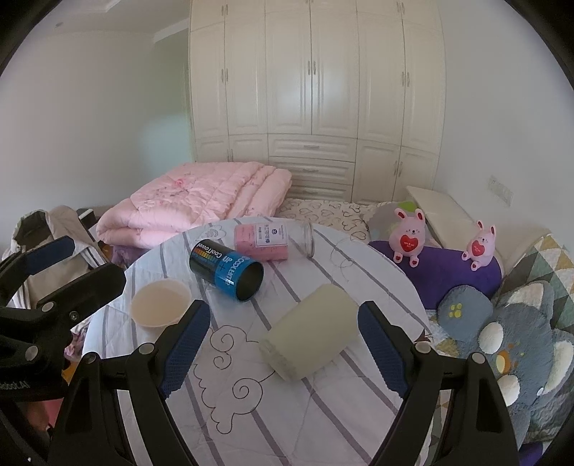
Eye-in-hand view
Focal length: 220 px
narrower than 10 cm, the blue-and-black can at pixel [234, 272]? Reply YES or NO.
YES
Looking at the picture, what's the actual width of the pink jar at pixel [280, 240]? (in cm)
6.4 cm
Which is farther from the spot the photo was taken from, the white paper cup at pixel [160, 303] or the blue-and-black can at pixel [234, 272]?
The blue-and-black can
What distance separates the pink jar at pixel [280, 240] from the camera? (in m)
0.359 m
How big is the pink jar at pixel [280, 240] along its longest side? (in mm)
129 mm
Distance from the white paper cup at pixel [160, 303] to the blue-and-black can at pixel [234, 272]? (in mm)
112 mm
